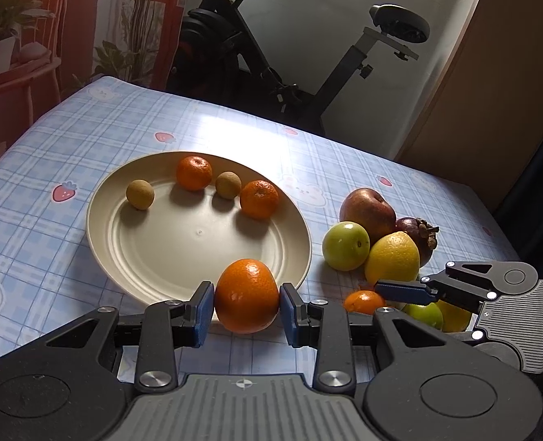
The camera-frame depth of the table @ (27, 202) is 22.1 centimeters.
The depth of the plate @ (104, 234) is 21.5 centimeters.
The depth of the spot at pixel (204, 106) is 47.3 centimeters.
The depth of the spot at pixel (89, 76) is 70.0 centimeters.
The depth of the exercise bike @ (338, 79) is 94.1 centimeters.
